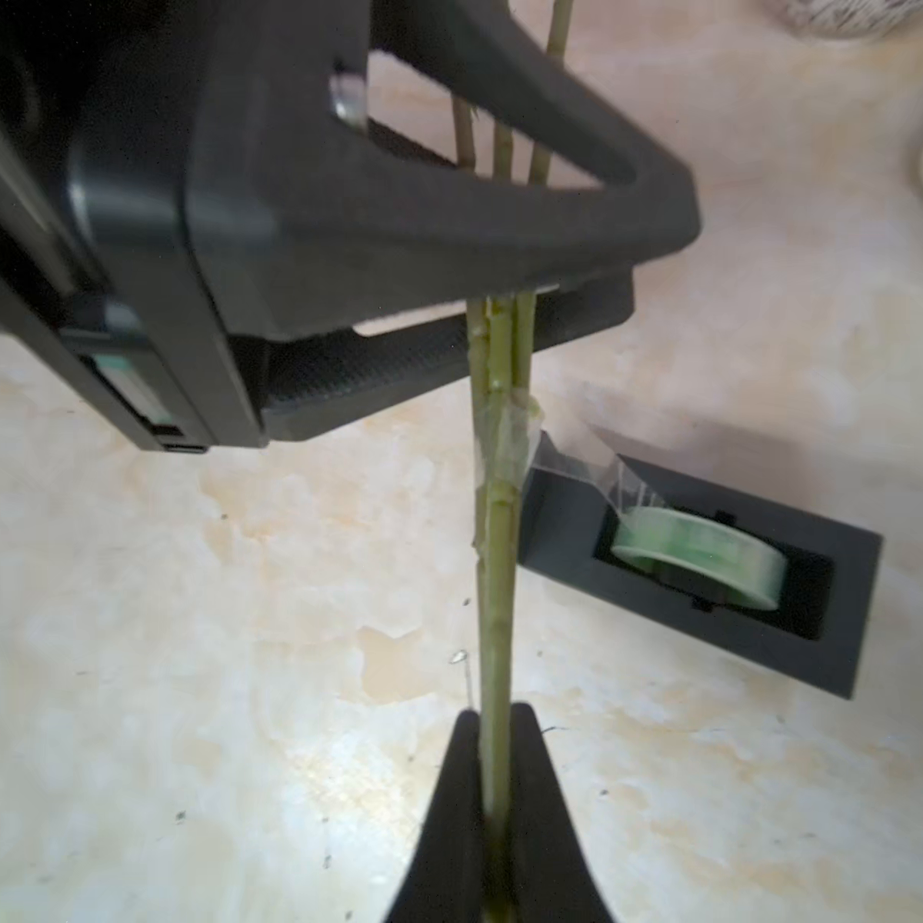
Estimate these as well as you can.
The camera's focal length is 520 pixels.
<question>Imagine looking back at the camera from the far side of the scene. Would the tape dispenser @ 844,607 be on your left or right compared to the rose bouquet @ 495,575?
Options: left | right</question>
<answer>left</answer>
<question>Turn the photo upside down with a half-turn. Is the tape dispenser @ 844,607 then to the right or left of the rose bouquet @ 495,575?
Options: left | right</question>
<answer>left</answer>
